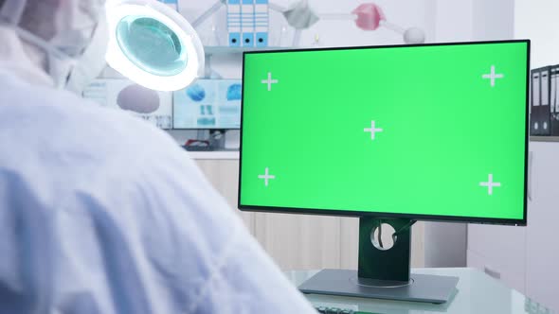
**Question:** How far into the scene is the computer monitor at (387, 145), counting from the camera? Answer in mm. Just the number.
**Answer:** 1862

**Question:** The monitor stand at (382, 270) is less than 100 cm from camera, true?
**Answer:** no

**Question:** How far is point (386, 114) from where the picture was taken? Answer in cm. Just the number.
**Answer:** 187

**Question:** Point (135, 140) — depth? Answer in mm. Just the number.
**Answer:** 1091

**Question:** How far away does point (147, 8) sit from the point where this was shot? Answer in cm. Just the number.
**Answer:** 165

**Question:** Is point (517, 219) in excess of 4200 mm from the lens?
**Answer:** no

